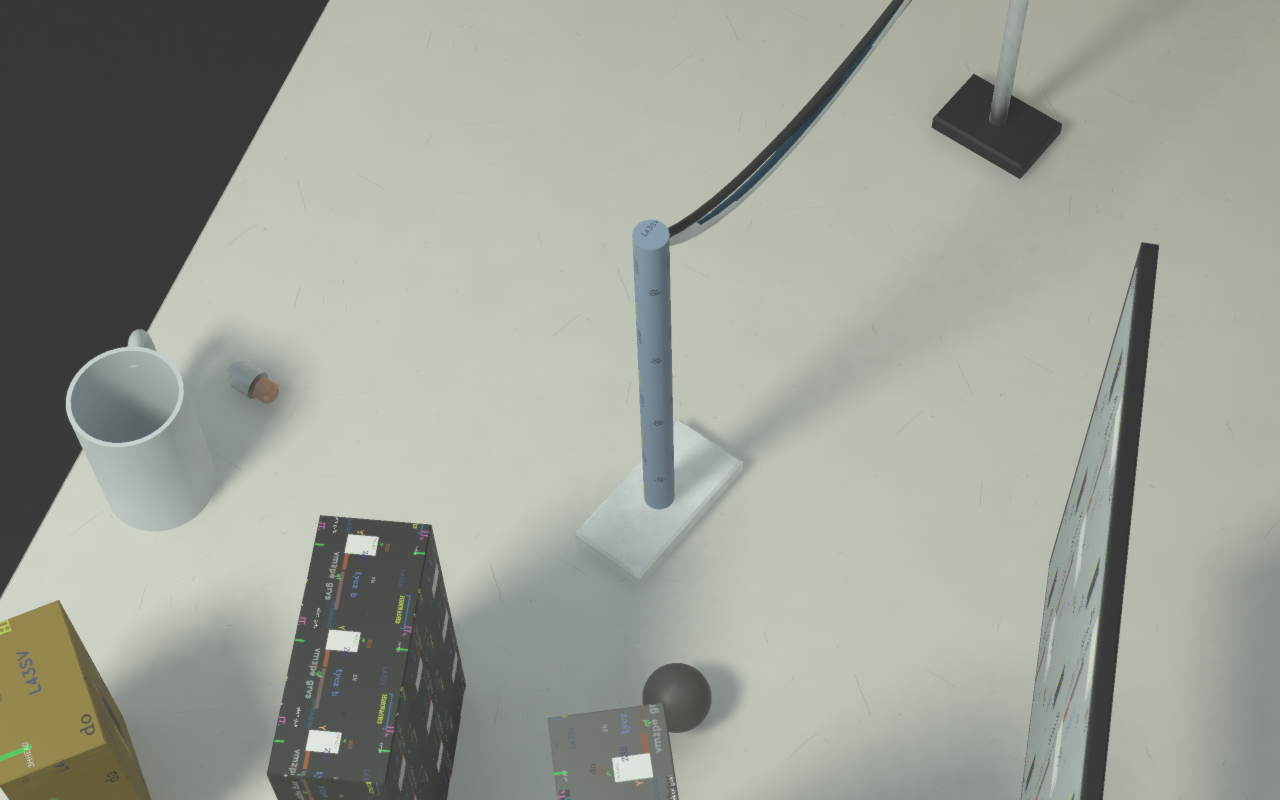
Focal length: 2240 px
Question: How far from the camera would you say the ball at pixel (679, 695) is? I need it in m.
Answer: I'd say 1.36 metres.

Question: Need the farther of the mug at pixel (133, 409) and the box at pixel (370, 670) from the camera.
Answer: The more distant is the mug.

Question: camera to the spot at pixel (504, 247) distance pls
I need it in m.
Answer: About 1.59 metres.

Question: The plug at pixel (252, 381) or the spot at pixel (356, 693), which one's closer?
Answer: Closer: the spot at pixel (356, 693)

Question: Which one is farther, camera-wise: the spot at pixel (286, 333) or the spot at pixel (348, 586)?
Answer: That's the spot at pixel (286, 333).

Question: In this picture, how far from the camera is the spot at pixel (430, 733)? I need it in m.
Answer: Approximately 1.28 metres.

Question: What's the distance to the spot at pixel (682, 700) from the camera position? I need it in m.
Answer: 1.36 metres, roughly.

